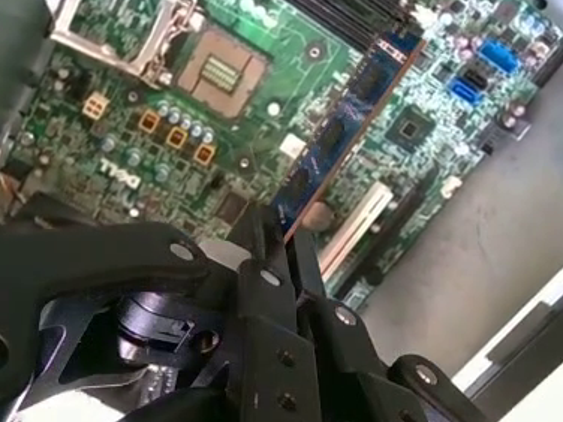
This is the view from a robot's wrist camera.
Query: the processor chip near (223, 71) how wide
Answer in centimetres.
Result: 3.9 centimetres or so.
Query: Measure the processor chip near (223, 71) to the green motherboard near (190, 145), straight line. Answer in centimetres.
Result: Best guess: 4.8 centimetres.
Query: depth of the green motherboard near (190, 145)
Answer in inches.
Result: The green motherboard near (190, 145) sits about 13.9 inches away.
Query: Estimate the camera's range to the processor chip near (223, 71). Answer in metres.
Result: 0.331 metres.
